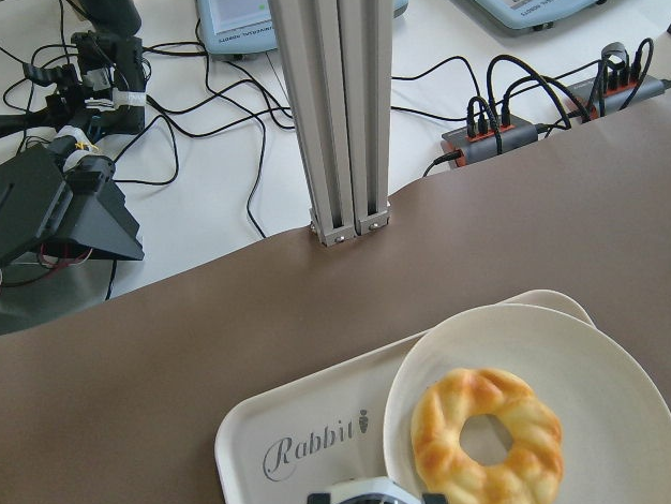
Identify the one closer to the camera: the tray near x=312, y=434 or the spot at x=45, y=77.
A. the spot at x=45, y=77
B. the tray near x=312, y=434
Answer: B
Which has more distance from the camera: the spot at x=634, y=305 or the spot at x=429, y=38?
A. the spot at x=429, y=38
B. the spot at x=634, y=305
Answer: A
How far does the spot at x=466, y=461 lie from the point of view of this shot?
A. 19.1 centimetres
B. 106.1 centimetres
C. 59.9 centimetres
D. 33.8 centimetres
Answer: D
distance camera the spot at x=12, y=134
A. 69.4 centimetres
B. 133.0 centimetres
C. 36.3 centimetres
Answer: A
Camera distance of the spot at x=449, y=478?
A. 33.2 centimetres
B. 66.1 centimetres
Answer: A
